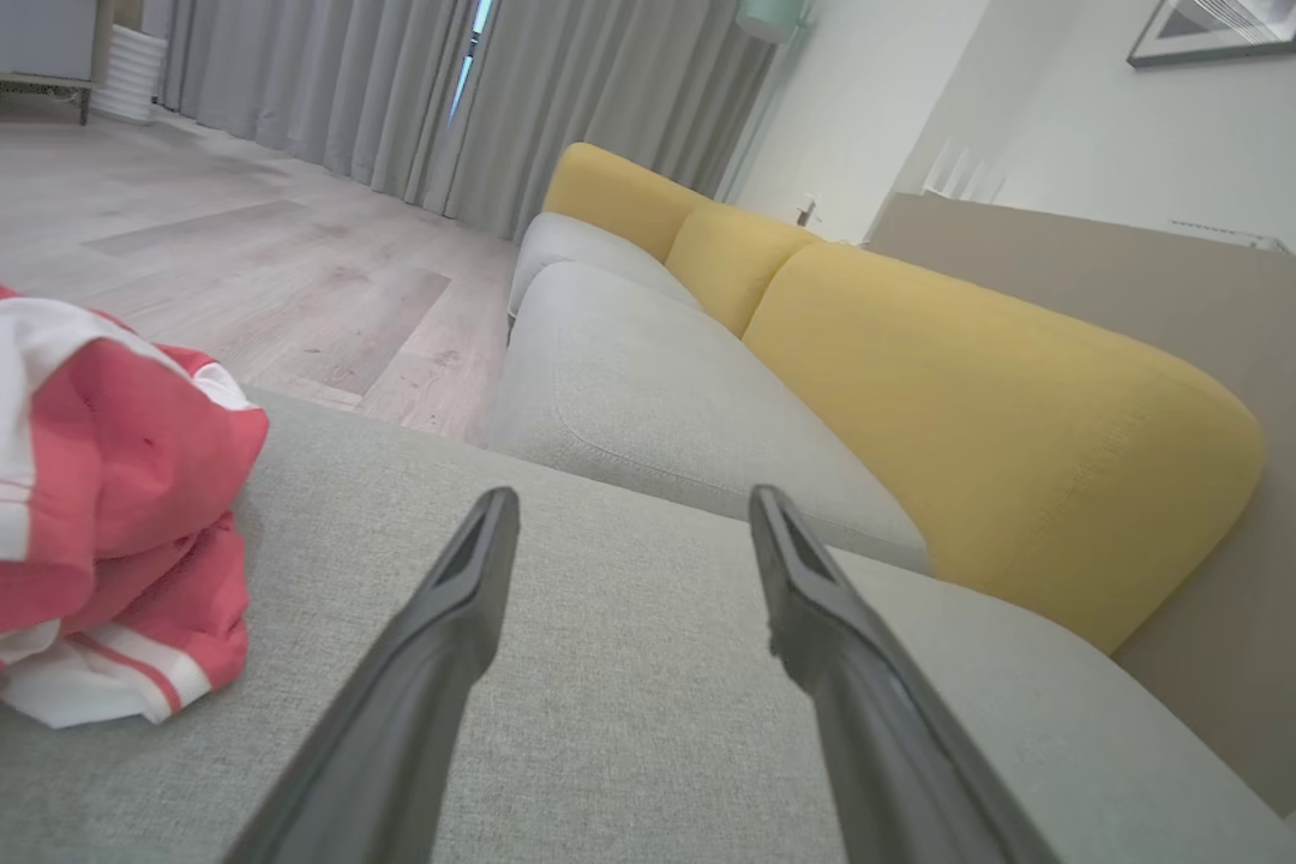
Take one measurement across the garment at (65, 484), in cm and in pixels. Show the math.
Physical size ≈ 12.8 cm
Edges: (65, 303), (65, 726)
Apparent size = 726 − 303 = 423 px
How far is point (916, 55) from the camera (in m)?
1.828
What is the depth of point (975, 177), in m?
1.709
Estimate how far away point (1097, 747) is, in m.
0.405
